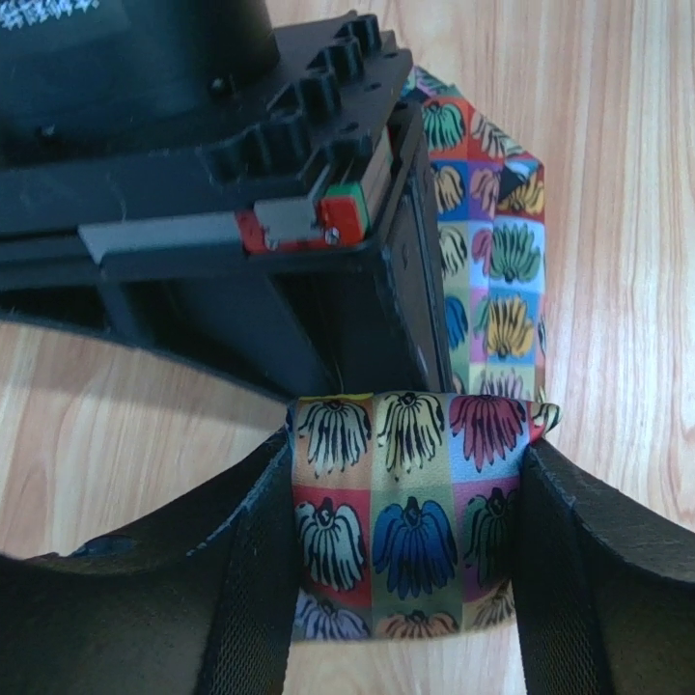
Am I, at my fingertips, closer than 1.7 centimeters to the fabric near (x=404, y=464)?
no

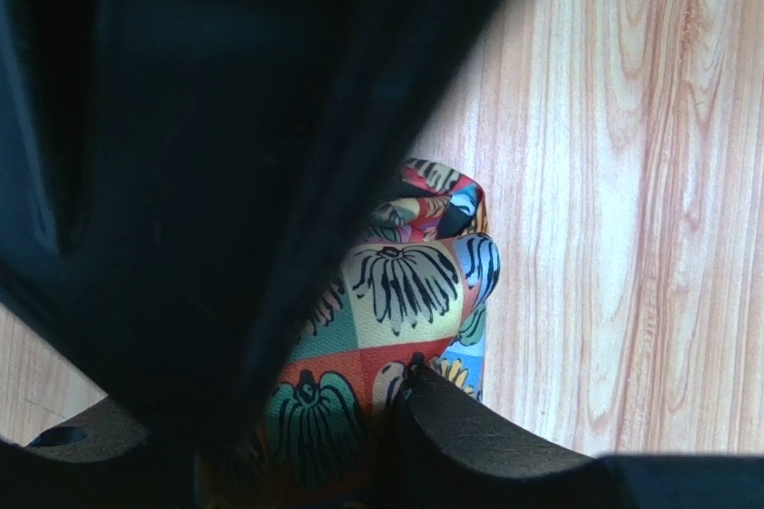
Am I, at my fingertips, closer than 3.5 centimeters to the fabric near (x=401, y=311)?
no

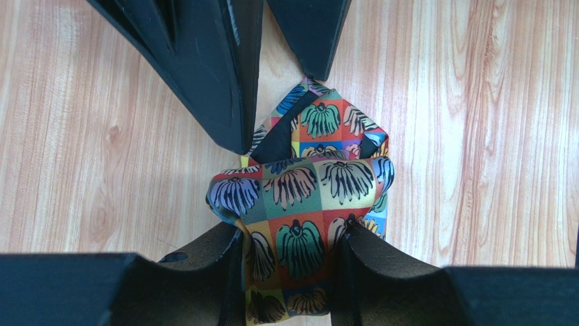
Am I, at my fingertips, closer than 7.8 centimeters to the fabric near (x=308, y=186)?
yes

